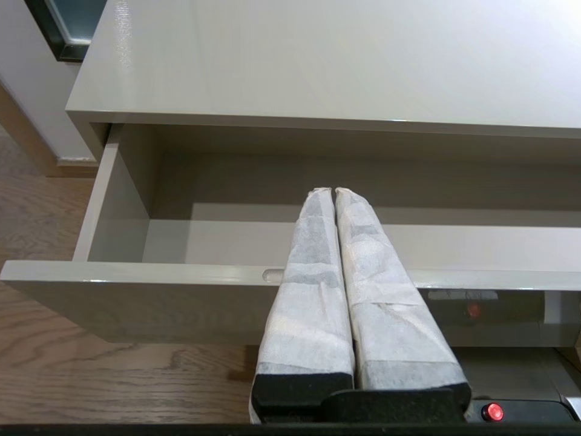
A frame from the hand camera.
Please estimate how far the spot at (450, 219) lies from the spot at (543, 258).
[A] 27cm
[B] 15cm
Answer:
B
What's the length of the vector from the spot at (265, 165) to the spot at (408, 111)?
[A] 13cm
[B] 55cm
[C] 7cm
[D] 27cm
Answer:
D
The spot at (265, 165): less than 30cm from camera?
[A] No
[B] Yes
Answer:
A
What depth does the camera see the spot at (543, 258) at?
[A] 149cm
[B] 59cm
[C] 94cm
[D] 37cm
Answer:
B
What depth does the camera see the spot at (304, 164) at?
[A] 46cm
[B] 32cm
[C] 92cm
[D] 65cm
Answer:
D
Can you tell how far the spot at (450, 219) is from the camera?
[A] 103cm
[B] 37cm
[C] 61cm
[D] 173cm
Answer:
C
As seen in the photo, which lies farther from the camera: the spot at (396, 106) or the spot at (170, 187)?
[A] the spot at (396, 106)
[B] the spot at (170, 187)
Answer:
B
